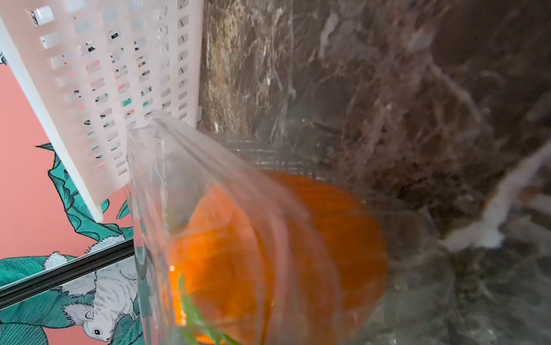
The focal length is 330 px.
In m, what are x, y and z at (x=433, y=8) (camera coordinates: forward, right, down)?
(0.097, 0.037, -0.038)

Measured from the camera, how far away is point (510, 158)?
9.2cm

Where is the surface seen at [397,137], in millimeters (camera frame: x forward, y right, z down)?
(116, 36, -10)

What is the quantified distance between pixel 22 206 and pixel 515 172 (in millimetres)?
671

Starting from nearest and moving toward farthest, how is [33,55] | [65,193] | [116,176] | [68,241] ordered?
1. [33,55]
2. [116,176]
3. [65,193]
4. [68,241]

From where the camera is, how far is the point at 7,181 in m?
0.46

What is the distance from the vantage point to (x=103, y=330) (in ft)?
2.16

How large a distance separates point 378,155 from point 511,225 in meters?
0.04

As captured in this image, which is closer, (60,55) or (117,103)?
(60,55)

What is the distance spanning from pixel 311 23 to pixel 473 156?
0.07 metres

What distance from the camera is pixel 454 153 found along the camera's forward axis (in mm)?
102

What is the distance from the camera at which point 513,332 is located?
0.338ft

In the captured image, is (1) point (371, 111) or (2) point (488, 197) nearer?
(2) point (488, 197)

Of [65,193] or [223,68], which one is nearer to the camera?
[223,68]

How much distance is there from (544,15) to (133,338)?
2.585 feet

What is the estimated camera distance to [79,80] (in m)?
0.14

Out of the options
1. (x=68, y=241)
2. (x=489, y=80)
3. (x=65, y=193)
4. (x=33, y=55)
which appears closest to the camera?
(x=489, y=80)

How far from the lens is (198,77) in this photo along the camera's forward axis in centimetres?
21.0

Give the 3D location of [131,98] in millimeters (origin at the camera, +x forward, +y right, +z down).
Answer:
(175, -81, -39)

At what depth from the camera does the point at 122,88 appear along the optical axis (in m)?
0.17

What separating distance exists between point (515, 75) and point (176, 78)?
15.8 centimetres

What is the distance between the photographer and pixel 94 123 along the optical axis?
0.532 ft
